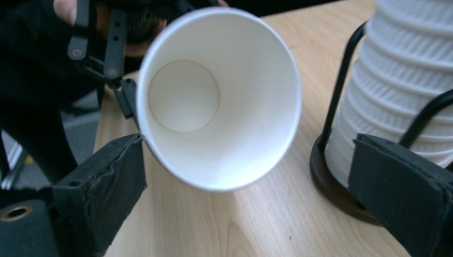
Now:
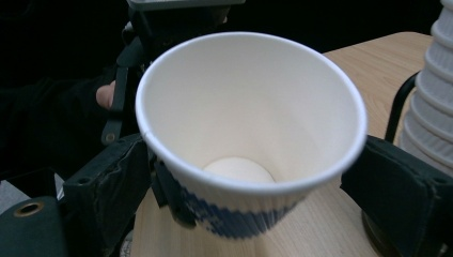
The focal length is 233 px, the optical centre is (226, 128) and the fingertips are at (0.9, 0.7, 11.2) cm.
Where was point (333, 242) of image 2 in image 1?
[282, 184]
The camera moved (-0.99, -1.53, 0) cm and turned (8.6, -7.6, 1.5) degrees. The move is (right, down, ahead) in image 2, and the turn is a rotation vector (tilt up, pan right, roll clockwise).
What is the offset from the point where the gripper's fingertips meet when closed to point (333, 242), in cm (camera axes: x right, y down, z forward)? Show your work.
Same point in image 1: (282, 184)
Lens distortion: small
Corrected for the turn = (282, 184) rotated by (-8.6, 7.6, -1.5) degrees = (322, 224)
Parallax in y = 224 − 242 = -18 px
Pixels from centre = 224 − 128 = 96 px
Depth = (focal length × move down − pixels from centre × move ahead) / parallax = (233 × (-1.53) − 96 × 0) / (-18) = (-356.49 − 0) / (-18) = -356.49 / (-18) = 19.8 cm
Right of the camera ≈ 9.3 cm
Down from the camera ≈ 9.8 cm
Offset = (right, down, depth) − fingertips = (9.3, 9.8, 19.8) − (0.9, 0.7, 11.2) = (8.4, 9.1, 8.6) cm
Is that point where the fingertips would close? no
